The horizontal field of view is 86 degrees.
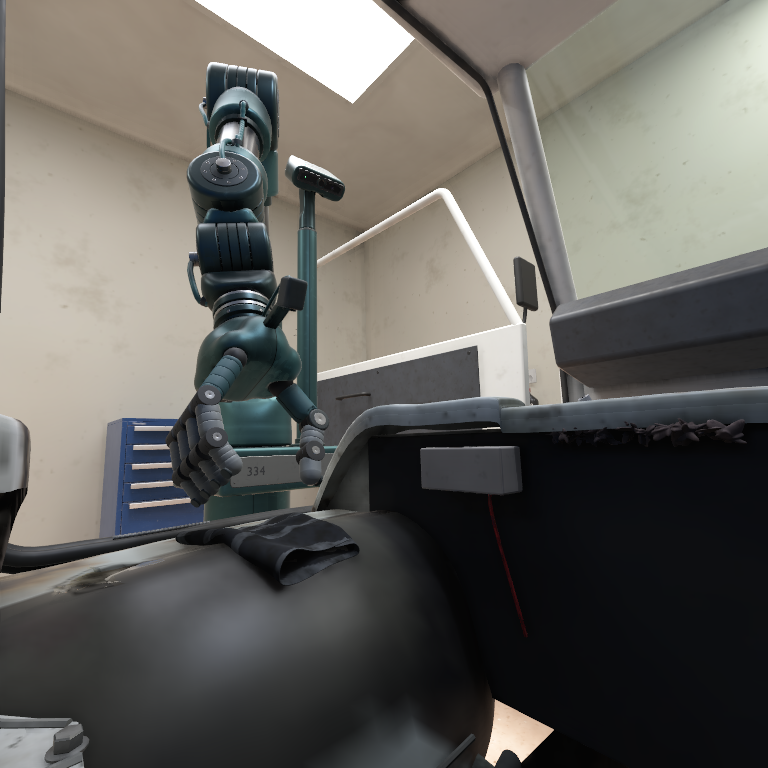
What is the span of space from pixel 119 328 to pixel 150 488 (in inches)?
40.88

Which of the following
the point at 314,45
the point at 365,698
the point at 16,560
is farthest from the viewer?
the point at 314,45

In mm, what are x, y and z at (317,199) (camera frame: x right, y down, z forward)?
(-543, -1507, 3367)

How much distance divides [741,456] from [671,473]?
35mm

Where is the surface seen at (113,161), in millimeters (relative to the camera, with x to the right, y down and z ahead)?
(-1693, -1392, 2580)

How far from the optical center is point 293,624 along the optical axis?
9.03 inches

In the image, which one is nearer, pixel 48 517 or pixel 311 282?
pixel 311 282

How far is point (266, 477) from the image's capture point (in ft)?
2.394

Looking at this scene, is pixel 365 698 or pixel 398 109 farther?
pixel 398 109

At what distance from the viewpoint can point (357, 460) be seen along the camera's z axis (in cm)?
49.4

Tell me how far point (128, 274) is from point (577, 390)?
8.707 feet

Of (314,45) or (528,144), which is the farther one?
(314,45)

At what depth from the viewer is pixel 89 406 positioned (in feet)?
7.675

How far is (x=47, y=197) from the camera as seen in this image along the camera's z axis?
2334mm

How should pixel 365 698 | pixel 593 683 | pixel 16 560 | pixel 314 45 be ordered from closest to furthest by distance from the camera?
1. pixel 365 698
2. pixel 593 683
3. pixel 16 560
4. pixel 314 45

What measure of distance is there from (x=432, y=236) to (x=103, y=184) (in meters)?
2.218

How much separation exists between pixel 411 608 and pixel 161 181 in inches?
128.44

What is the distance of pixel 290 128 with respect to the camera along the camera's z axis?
2.610 m

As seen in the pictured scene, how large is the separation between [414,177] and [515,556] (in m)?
3.276

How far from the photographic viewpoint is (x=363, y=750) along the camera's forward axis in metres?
0.212

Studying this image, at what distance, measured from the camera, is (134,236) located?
8.546 feet

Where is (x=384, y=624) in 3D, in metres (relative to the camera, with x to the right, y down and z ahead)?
(0.000, 0.151, 0.259)

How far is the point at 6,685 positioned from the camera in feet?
0.626
